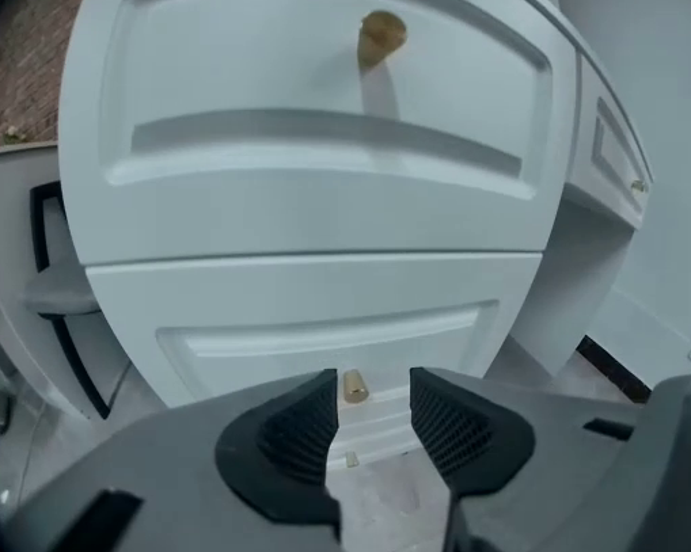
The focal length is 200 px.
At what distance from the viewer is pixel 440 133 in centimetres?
9.5

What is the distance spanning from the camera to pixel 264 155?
3.57 inches

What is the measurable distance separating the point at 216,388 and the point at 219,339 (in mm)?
67

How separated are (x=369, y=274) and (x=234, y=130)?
109mm

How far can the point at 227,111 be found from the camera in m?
0.078

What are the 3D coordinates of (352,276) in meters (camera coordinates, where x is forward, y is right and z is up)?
(0.126, 0.004, 0.000)

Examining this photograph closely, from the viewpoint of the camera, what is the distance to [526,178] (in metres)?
0.112

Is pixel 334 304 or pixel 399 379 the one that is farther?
pixel 399 379

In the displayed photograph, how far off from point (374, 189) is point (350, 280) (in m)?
0.056

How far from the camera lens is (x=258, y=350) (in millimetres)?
151

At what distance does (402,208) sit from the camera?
11.3 cm

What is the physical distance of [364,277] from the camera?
0.128m

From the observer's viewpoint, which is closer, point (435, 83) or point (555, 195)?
point (435, 83)

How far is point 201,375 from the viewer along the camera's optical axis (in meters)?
0.154

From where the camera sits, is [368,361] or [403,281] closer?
[403,281]

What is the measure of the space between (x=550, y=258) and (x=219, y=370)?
3.088 feet

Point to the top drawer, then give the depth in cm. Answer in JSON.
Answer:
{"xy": [306, 101], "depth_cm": 8.1}

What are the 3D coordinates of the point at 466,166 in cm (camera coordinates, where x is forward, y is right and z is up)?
(10.6, 7.5, 7.0)
